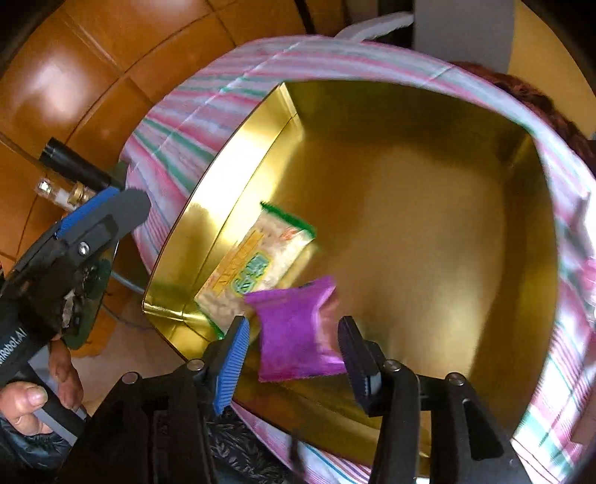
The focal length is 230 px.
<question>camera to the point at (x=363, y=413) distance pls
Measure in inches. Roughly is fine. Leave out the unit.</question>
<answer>5</answer>
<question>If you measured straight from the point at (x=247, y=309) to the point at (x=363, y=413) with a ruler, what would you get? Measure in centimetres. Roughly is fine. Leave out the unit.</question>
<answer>11</answer>
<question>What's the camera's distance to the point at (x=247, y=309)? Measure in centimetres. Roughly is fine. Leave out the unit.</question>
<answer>15</answer>
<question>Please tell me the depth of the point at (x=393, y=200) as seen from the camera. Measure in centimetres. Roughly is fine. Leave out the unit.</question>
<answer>17</answer>
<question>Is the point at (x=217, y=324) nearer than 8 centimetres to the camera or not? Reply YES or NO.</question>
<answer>NO</answer>
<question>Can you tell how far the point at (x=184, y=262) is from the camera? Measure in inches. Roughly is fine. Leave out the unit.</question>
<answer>7</answer>
